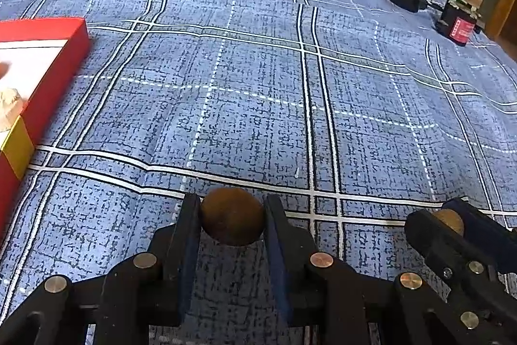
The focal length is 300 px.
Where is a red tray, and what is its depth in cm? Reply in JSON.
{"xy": [43, 95], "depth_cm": 16.3}
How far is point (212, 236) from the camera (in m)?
0.11
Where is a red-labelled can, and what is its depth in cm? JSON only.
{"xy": [459, 25], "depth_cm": 31.1}
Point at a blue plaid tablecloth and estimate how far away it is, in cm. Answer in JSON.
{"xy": [233, 75], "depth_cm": 21.8}
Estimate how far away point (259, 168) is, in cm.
16.4
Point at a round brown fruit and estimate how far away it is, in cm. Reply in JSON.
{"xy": [232, 220], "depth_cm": 10.6}
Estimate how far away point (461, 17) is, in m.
0.30
